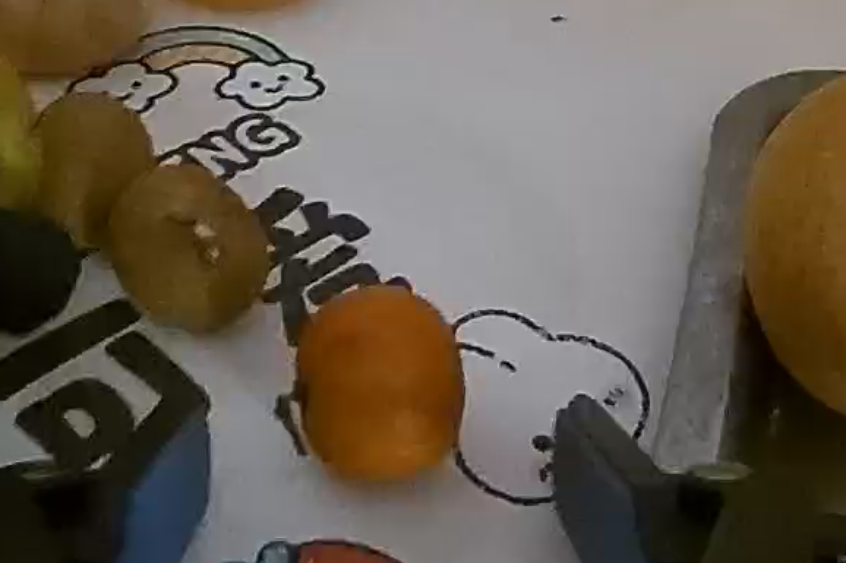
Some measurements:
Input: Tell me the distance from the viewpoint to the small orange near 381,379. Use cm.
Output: about 15.8 cm
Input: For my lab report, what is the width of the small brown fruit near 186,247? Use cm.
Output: about 2.9 cm
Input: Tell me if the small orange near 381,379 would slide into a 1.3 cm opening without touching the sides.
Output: no
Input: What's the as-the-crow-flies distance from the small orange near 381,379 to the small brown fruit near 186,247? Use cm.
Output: about 4.3 cm
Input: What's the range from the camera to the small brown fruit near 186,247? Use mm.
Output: about 181 mm
